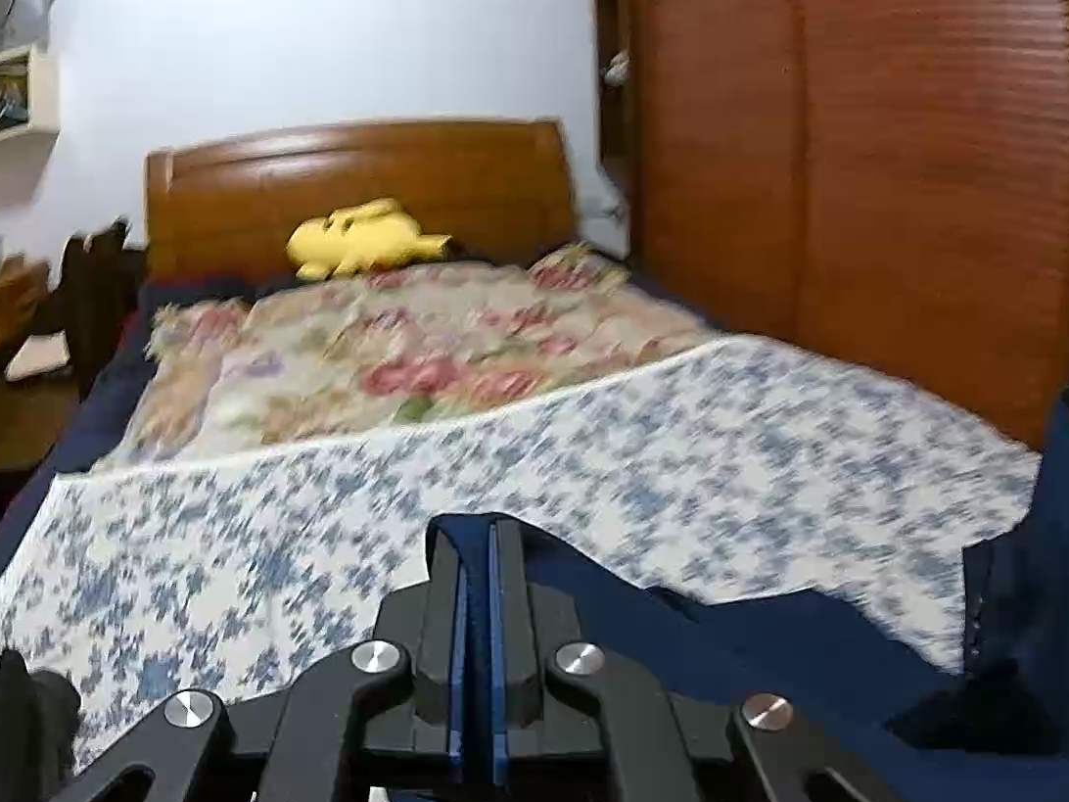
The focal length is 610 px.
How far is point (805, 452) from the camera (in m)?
0.74
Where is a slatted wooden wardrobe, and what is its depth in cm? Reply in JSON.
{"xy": [867, 173], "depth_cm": 93.0}
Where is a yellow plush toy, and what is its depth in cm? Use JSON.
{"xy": [356, 239], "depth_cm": 168.2}
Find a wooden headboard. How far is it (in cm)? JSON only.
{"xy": [226, 204], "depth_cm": 171.3}
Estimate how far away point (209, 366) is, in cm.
118.6
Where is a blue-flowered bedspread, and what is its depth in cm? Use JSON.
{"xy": [731, 469], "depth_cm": 73.1}
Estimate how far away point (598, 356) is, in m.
1.12
